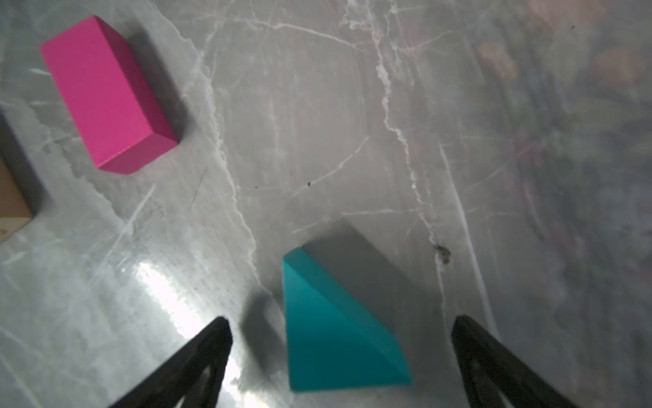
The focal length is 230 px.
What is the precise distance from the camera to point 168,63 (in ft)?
0.38

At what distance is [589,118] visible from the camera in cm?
11.3

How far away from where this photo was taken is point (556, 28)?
11.8 cm

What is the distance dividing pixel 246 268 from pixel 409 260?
7.6 centimetres

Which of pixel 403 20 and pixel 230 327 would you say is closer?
pixel 230 327

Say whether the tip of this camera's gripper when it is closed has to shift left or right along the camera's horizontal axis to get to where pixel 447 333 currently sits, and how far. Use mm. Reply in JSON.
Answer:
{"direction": "right", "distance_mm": 49}

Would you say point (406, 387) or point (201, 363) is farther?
point (406, 387)

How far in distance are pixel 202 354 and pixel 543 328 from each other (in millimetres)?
144

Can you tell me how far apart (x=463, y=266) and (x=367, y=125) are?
0.08m

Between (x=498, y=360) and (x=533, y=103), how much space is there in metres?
0.11

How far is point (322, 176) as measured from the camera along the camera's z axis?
0.362 ft

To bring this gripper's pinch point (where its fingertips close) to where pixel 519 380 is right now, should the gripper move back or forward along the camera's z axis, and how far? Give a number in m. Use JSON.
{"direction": "back", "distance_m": 0.031}

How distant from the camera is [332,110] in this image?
0.371ft

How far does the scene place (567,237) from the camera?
10.8 cm

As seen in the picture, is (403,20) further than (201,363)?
Yes

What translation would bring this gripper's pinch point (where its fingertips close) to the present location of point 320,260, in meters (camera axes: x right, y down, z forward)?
(-0.010, -0.025, 0.012)

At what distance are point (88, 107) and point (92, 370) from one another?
0.11 metres

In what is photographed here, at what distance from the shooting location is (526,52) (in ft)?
0.38

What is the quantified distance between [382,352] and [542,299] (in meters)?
0.09

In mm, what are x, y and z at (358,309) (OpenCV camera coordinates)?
(12, 42, 96)

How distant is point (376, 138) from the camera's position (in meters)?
0.11

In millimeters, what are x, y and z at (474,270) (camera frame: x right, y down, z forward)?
(68, 30, 107)

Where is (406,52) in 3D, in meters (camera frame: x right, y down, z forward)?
(0.039, -0.070, 0.116)

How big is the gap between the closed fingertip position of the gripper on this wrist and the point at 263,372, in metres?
0.04

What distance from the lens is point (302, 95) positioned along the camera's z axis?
0.11m
